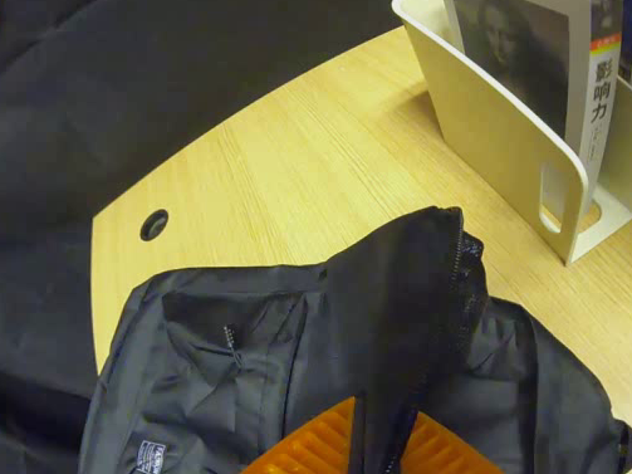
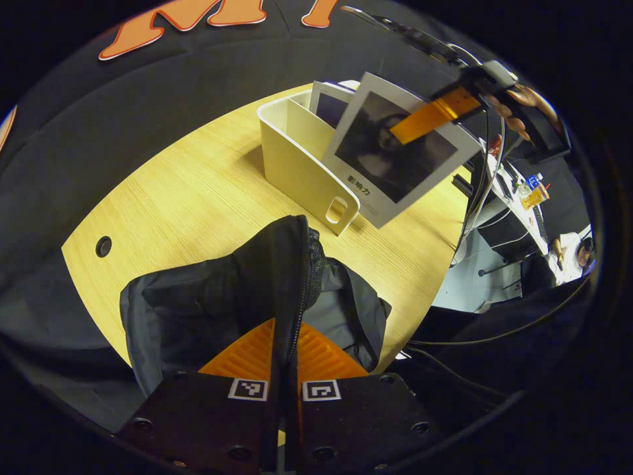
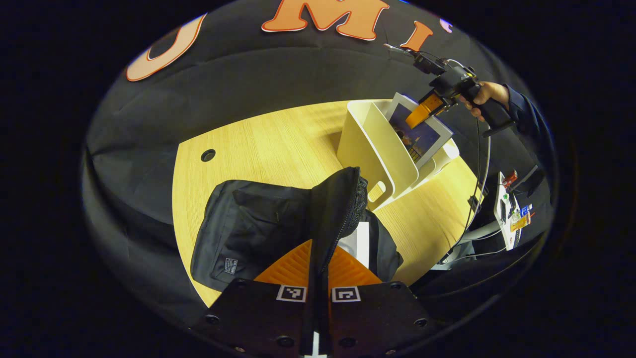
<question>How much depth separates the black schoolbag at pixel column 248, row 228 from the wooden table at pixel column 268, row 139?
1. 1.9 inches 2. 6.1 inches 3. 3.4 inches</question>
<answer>2. 6.1 inches</answer>
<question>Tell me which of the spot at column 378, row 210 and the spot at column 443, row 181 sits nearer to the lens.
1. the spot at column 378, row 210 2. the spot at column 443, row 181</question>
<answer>1. the spot at column 378, row 210</answer>
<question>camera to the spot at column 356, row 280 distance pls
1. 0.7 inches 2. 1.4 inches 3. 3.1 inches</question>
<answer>3. 3.1 inches</answer>
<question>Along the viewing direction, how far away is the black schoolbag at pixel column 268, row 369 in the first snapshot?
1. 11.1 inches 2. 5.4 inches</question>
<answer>1. 11.1 inches</answer>
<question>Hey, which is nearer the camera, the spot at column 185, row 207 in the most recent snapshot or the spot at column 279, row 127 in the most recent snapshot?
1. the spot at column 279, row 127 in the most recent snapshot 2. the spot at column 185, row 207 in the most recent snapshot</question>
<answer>2. the spot at column 185, row 207 in the most recent snapshot</answer>
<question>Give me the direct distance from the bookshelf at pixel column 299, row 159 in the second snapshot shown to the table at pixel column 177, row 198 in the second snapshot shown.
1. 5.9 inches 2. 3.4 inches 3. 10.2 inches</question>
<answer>3. 10.2 inches</answer>
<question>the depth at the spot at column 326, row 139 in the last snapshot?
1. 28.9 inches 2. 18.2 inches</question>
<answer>2. 18.2 inches</answer>
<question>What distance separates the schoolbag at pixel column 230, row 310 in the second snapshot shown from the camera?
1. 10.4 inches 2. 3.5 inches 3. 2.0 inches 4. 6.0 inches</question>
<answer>1. 10.4 inches</answer>
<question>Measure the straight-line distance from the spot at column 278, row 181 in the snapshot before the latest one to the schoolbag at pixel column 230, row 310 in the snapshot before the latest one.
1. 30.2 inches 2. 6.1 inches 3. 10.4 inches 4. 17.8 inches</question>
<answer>3. 10.4 inches</answer>
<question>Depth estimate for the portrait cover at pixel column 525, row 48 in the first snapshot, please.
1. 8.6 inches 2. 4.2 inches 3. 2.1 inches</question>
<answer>1. 8.6 inches</answer>
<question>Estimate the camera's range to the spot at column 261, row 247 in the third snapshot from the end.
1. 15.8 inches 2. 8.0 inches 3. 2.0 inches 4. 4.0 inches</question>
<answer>1. 15.8 inches</answer>
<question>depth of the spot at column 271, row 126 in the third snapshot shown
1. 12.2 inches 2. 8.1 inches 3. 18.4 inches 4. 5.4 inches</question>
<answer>3. 18.4 inches</answer>
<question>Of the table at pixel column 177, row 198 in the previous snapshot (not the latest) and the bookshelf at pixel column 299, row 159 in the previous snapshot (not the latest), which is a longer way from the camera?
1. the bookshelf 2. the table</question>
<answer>2. the table</answer>
